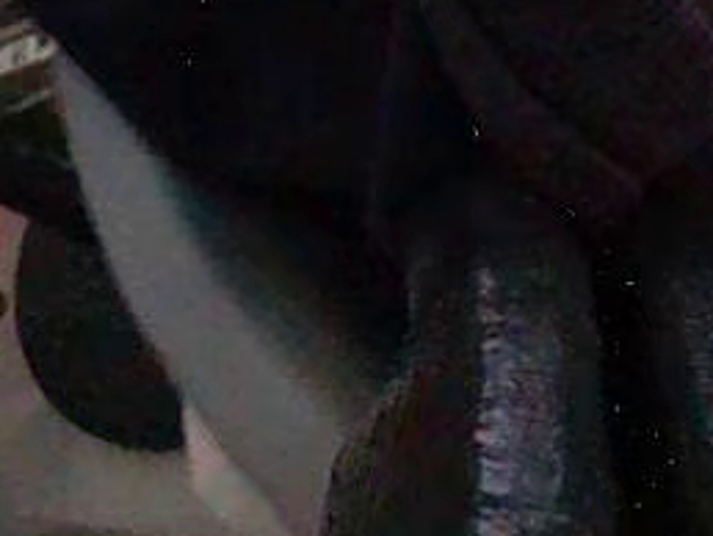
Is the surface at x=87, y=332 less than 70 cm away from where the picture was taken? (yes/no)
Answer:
no
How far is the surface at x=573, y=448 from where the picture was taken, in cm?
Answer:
6.1 cm
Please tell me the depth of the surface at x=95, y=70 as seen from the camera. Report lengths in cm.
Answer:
18.5 cm
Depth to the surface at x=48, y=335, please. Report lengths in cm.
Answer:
89.3 cm
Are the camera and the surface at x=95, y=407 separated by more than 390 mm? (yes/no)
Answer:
yes
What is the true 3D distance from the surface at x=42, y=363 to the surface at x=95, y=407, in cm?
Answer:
6.0 cm
